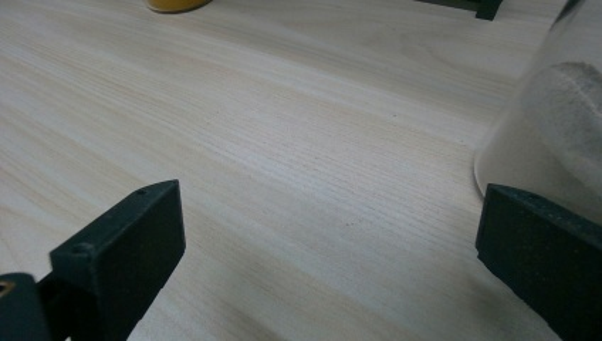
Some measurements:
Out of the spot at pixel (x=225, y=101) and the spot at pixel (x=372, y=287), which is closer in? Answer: Looking at the spot at pixel (x=225, y=101) and the spot at pixel (x=372, y=287), the camera sits closer to the spot at pixel (x=372, y=287).
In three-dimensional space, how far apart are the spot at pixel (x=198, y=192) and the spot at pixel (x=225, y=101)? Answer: The real-world distance between the spot at pixel (x=198, y=192) and the spot at pixel (x=225, y=101) is approximately 5.6 cm.
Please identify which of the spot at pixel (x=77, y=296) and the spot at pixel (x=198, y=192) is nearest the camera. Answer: Comparing the spot at pixel (x=77, y=296) and the spot at pixel (x=198, y=192), the smaller distance from the camera belongs to the spot at pixel (x=77, y=296).
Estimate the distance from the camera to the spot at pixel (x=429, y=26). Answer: The z-distance from the camera to the spot at pixel (x=429, y=26) is 18.5 cm.
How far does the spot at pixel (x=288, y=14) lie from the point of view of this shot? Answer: The spot at pixel (x=288, y=14) appears at a camera distance of 20.7 cm.
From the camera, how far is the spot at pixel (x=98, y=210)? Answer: Measured from the camera, the spot at pixel (x=98, y=210) is 13.1 cm away.
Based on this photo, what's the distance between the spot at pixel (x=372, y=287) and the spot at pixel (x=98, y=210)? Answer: The distance of the spot at pixel (x=372, y=287) from the spot at pixel (x=98, y=210) is about 11.6 cm.
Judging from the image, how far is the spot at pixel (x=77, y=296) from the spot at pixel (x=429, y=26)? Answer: distance from the spot at pixel (x=77, y=296) to the spot at pixel (x=429, y=26) is roughly 20.6 cm
